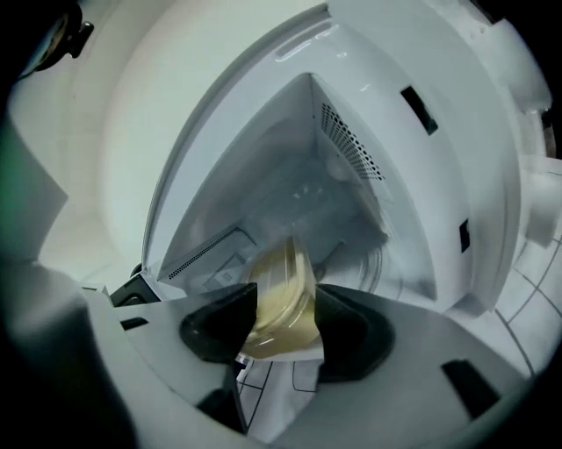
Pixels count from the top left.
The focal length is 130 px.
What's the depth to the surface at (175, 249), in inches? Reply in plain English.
Estimated at 4.9 in.
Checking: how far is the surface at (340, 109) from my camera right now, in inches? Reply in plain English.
Roughly 1.9 in.
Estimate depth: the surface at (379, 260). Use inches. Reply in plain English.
5.4 in or so.
